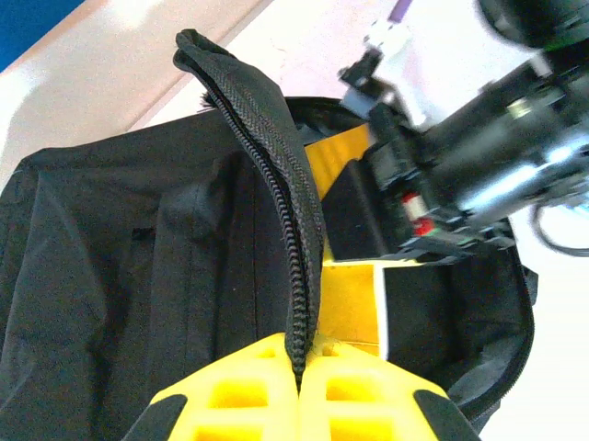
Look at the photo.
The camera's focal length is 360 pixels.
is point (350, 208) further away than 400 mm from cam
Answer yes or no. no
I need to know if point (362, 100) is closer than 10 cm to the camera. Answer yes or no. no
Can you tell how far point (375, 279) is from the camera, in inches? It's roughly 8.6 in from the lens.
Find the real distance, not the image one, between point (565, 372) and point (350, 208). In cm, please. Just about 22.4 cm.
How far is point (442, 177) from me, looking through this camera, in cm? The depth is 16.1 cm.
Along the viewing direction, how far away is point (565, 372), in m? It's about 0.262 m away.
